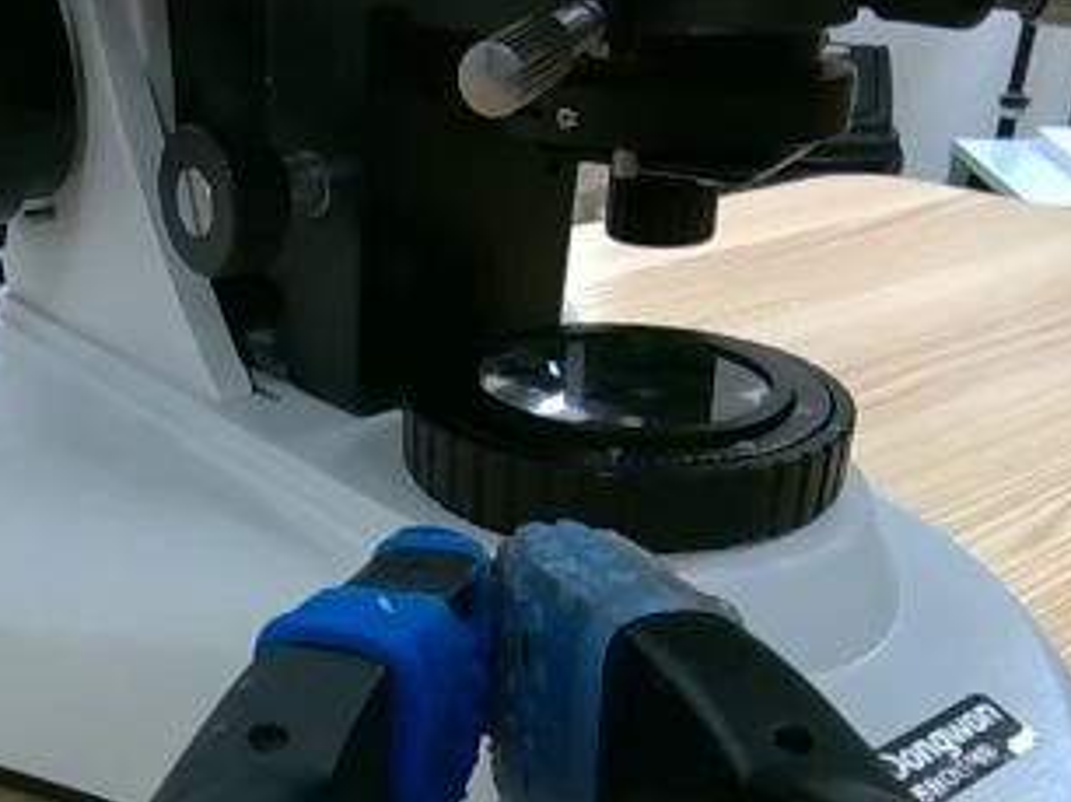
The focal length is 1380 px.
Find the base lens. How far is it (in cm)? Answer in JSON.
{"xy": [624, 386], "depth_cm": 19.5}
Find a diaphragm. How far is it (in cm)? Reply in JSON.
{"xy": [694, 92], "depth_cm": 16.3}
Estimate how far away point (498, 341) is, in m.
0.211
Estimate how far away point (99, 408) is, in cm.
25.0
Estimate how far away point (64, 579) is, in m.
0.221
